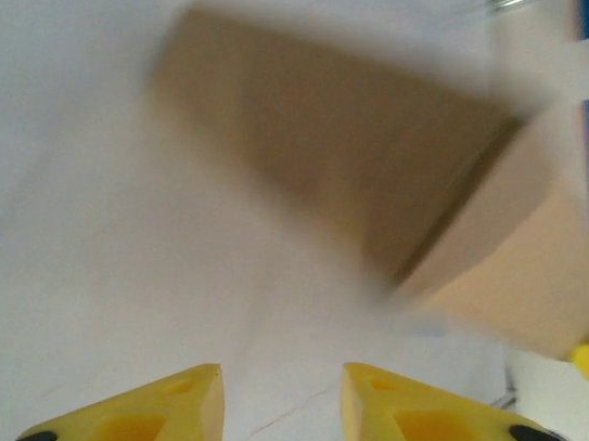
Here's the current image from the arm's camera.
**What is the distance between the camera and pixel (x=440, y=433), in cm? Number only.**
7.2

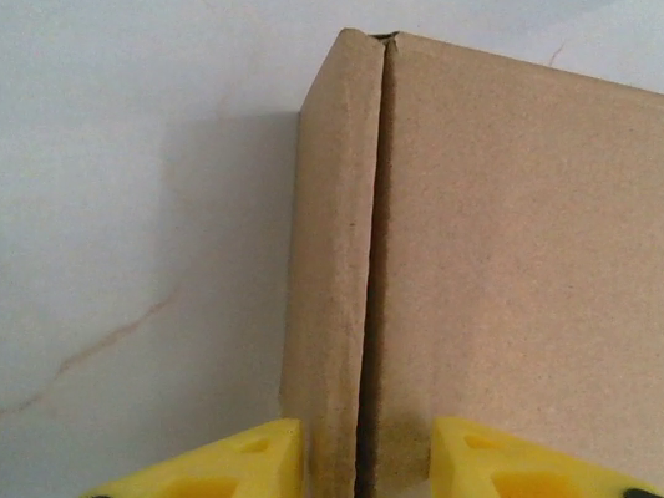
**What is the distance between the camera and pixel (x=89, y=167), in cm? Number only.**
10.4

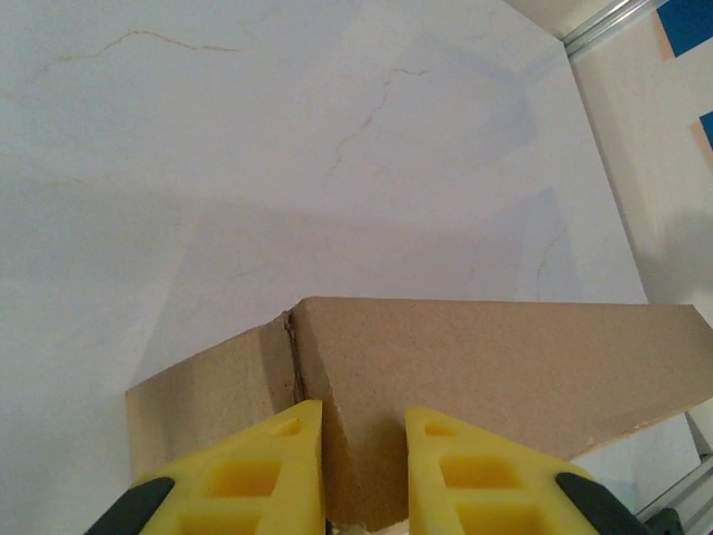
**What is the distance between the camera and pixel (x=675, y=265), in cm? Number only.**
68.9

